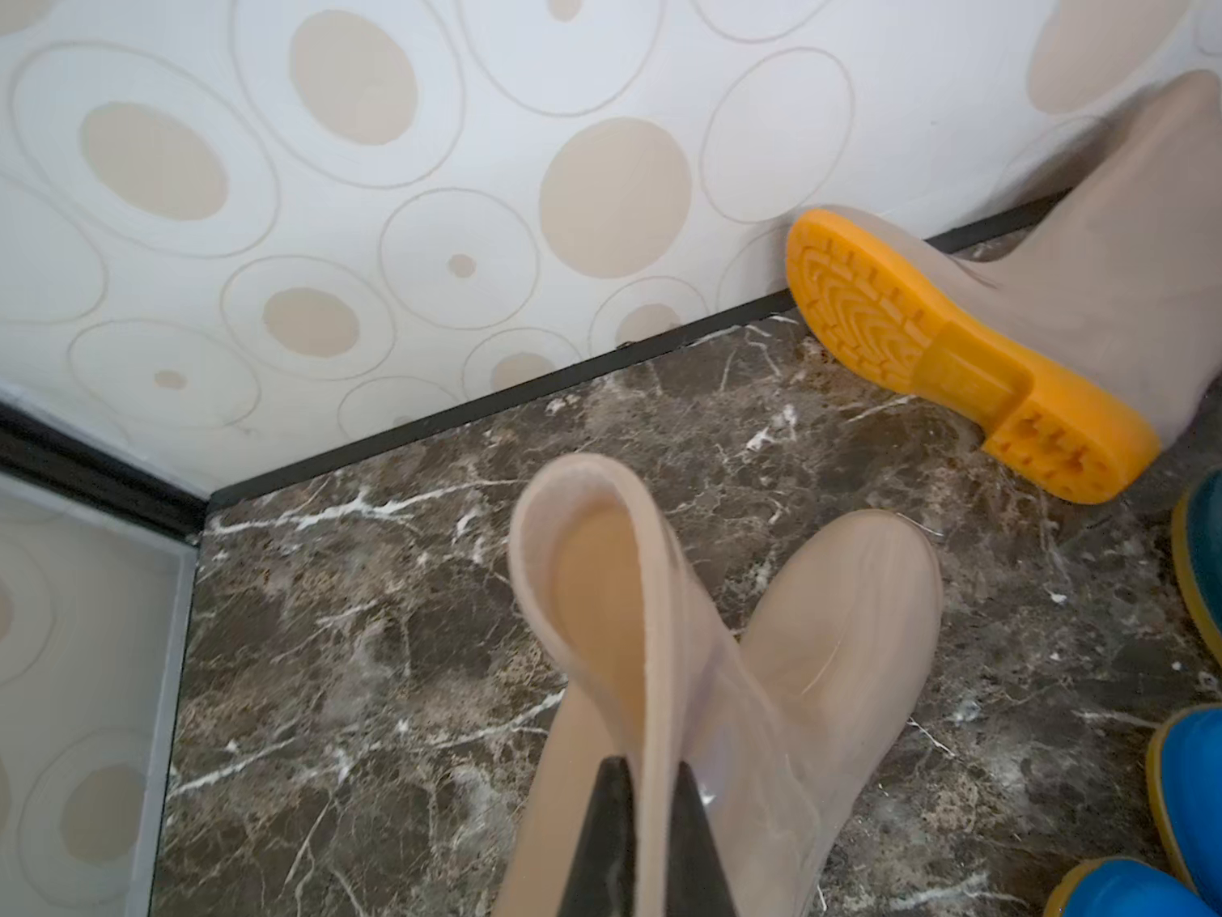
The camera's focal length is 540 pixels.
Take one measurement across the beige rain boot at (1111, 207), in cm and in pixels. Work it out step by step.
Physical size ≈ 26.7 cm
Edges: (919, 395), (1220, 102)
Apparent size = √((1220 − 919)² + (395 − 102)²) = 420 px
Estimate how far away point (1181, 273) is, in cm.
31.3
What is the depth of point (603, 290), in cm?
41.6
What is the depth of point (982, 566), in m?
0.316
